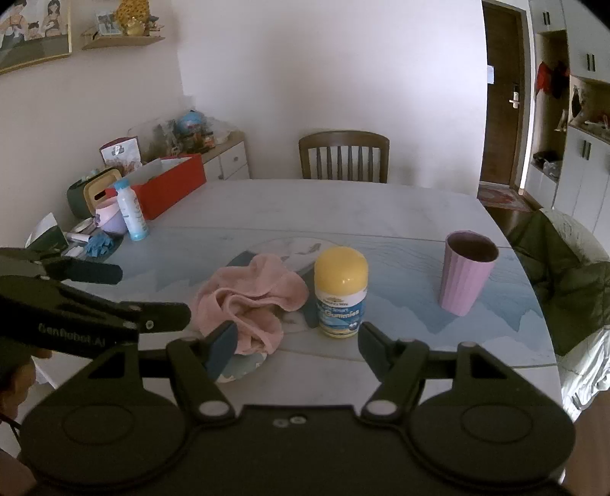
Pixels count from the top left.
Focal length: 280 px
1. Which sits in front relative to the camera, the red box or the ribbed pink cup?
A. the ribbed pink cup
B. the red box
A
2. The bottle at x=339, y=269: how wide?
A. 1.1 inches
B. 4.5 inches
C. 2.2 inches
C
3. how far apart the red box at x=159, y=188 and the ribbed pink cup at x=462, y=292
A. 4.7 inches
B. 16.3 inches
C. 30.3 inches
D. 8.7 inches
C
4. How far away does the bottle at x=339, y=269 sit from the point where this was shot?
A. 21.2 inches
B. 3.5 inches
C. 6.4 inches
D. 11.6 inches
D
